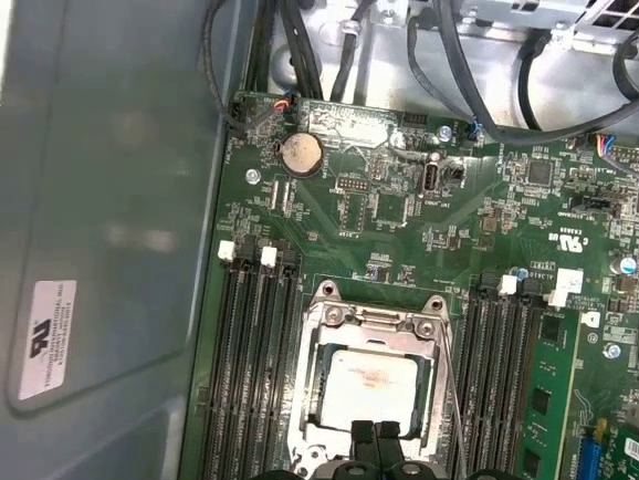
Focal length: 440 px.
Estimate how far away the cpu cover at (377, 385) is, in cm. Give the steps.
Real size ≈ 7.5 cm
Edges: (297, 376), (444, 394)
Size in the image = √((444 - 297)² + (394 - 376)²) = 148 px
Depth = focal length · real size / size in the image = 440 · 7.5 / 148 = 22.3 cm
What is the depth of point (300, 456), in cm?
22.1
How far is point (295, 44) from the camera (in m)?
0.234
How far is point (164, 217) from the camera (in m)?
0.174
